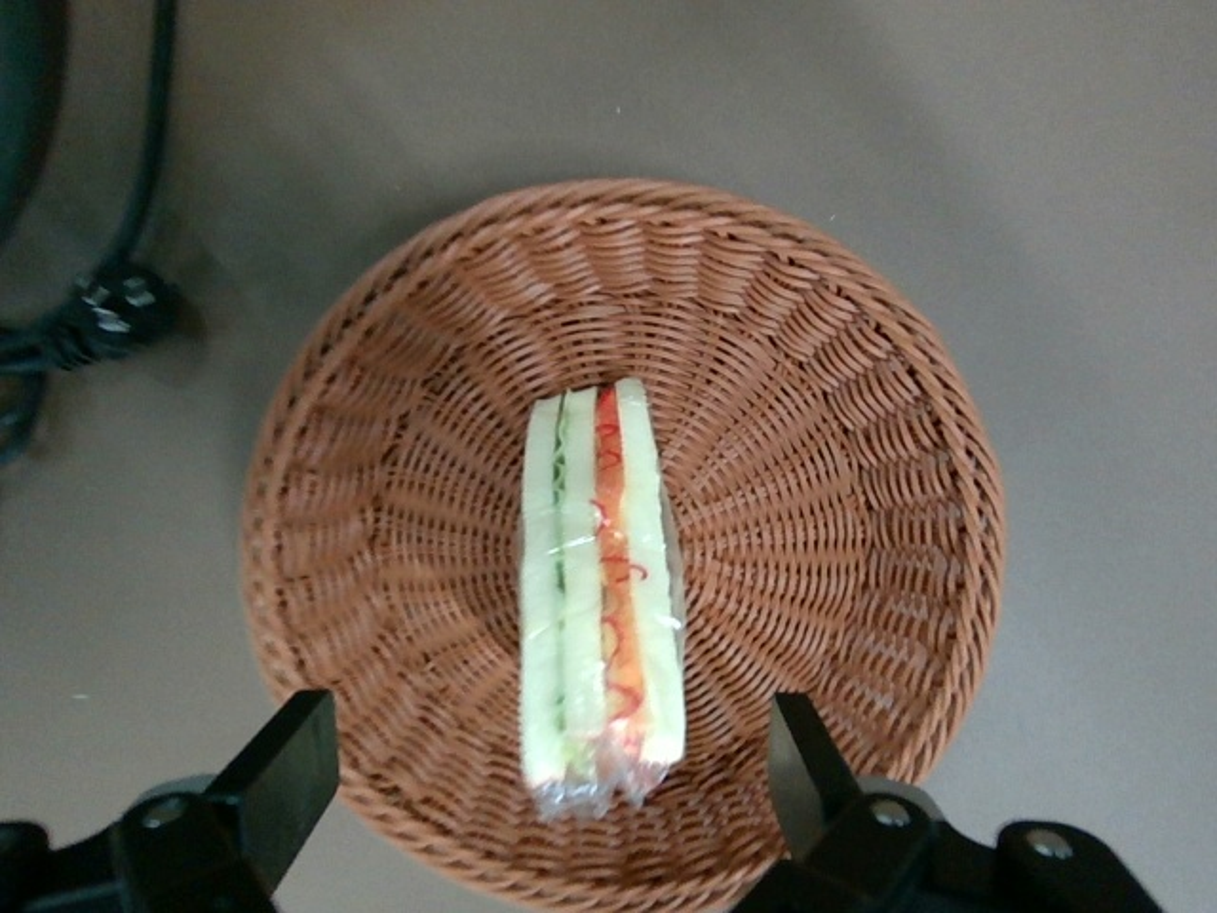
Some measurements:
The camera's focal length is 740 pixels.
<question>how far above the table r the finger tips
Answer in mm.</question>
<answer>175</answer>
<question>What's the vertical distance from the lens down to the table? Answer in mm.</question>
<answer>330</answer>
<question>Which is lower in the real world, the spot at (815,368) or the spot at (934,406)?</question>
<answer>spot at (815,368)</answer>
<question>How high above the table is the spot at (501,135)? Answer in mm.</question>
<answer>0</answer>
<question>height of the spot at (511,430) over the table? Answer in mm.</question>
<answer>15</answer>
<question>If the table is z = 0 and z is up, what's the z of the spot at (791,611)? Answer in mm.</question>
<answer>18</answer>
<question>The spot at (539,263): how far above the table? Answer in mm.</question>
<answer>35</answer>
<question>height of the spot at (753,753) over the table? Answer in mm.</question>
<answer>18</answer>
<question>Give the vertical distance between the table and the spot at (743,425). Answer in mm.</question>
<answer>16</answer>
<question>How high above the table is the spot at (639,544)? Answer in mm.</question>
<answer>87</answer>
